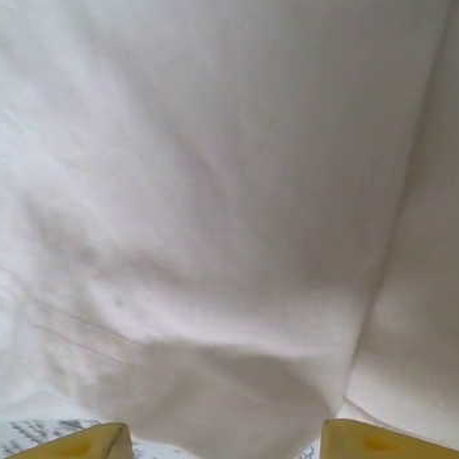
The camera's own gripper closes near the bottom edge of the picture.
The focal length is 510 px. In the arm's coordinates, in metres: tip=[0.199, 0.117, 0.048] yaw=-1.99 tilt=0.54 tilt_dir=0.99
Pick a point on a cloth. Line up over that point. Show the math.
Cloth: pixel (243, 434)
Spot straight below the gripper: (300, 353)
Offset right in the image ≈ -0.010 m
Offset up in the image ≈ -0.022 m
Image right, in the arm's axes = (cos(yaw), sin(yaw)) = (cos(-1.99), sin(-1.99)) = (-0.407, -0.913)
Image up, in the arm's axes = (-sin(yaw), cos(yaw)) = (0.913, -0.407)
Move = offset right × image right + offset up × image up = -0.010 × (-0.407, -0.913) + (-0.022) × (0.913, -0.407) = (-0.016, 0.018) m
New position = tip + move = (0.199, 0.117) + (-0.016, 0.018) = (0.183, 0.135) m
Distance to move = √((-0.016)² + 0.018²) = 0.024 m
Lined up already (within 0.02 m)? 0.024 ≥ 0.02, so no
